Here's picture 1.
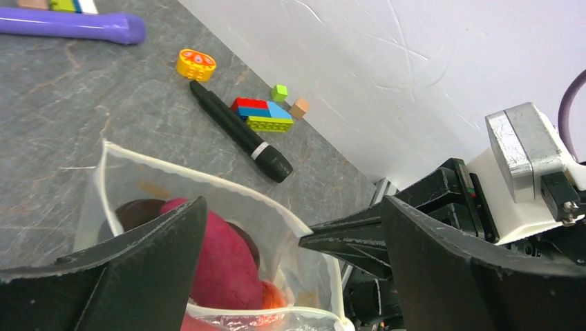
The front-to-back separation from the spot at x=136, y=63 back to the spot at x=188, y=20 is 115 mm.
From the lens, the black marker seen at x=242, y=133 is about 510 mm away.
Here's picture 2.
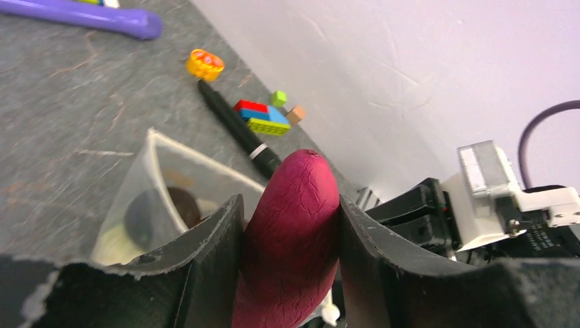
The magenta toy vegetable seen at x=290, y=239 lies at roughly 117 mm from the camera.
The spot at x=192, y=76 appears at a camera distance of 561 mm.
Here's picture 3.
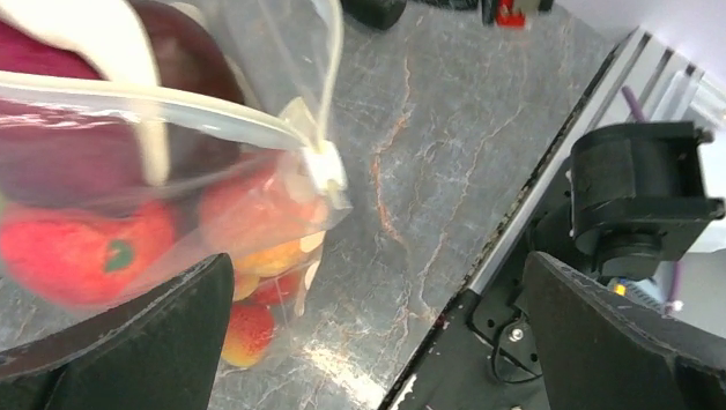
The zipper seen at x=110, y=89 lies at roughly 164 mm from the camera.
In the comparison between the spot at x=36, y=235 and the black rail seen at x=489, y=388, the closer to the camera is the spot at x=36, y=235.
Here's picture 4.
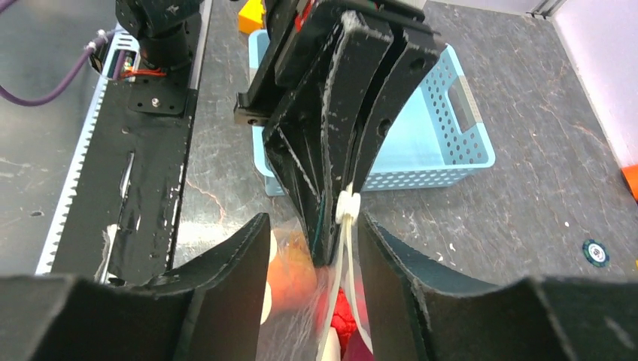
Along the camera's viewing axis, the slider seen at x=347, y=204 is 159 mm out.
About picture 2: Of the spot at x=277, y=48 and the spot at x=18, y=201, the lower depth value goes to the spot at x=18, y=201.
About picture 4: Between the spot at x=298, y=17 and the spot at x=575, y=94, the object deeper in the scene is the spot at x=575, y=94.
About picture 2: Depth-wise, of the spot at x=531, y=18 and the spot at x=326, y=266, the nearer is the spot at x=326, y=266.
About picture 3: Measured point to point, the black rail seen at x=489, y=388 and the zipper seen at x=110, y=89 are 302 mm apart.
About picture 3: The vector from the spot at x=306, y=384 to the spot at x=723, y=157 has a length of 287 mm.
